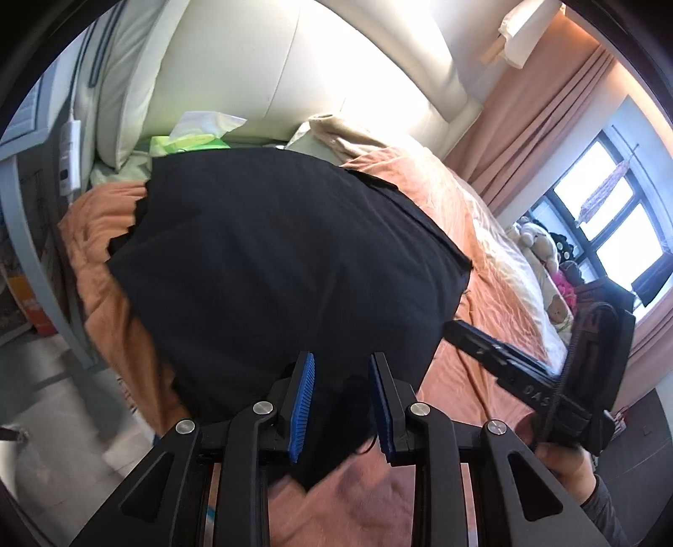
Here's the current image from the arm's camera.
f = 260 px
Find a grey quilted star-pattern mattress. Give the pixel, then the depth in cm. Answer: No grey quilted star-pattern mattress in view, so I can't say.
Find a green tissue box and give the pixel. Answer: <189, 141>
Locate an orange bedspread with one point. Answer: <484, 295>
